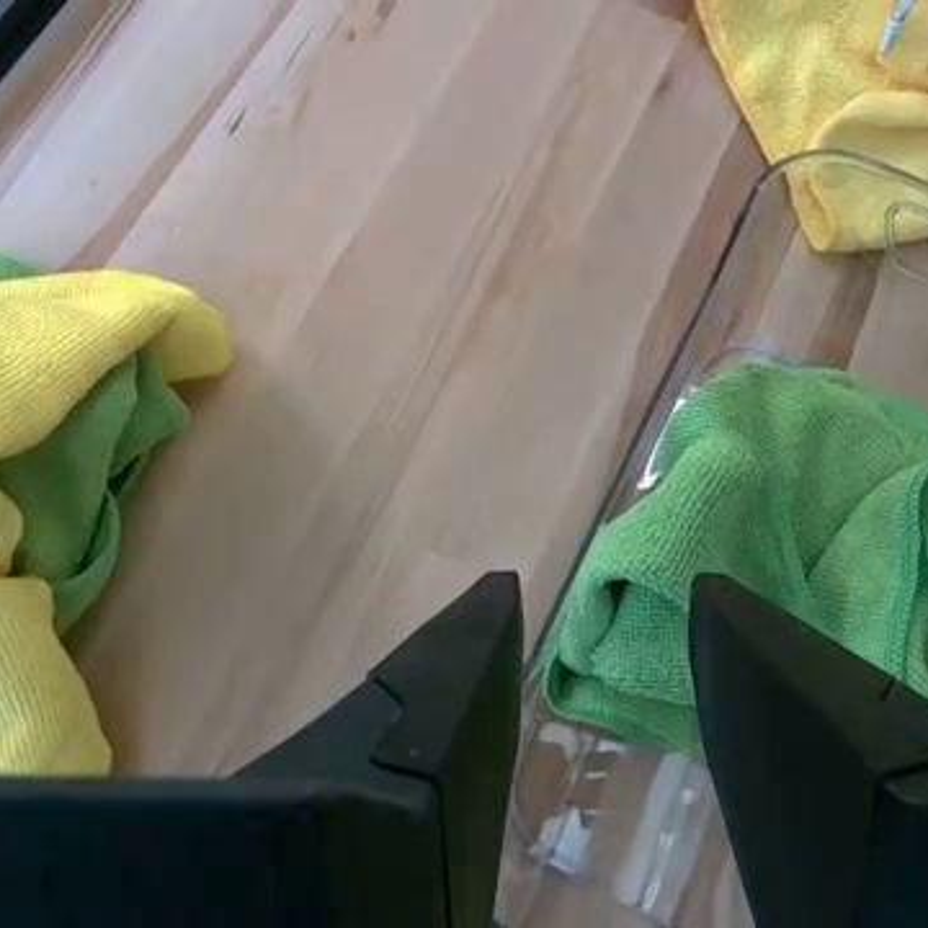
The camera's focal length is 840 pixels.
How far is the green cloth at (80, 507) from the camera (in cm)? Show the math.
Real size ~ 7.8 cm
Edges: (12, 562), (188, 422)
Size in pixels = sqrt((188 - 12)**2 + (562 - 422)**2) = 225 px
Distance = focal length * real size / size in pixels = 840 * 7.8 / 225 = 29.1 cm
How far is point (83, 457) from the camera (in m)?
0.27
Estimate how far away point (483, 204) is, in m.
0.38
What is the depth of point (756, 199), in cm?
38.9
